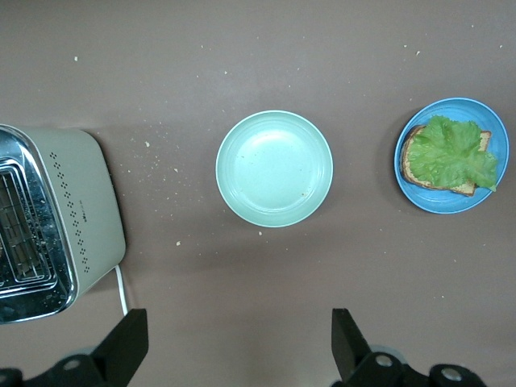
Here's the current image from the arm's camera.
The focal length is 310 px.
Which side of the image, left or right, is nearer to the toaster @ 61,231?
Left
Say the toaster @ 61,231 is blown rightward. Does it drift toward the edge or the middle of the image?
The middle
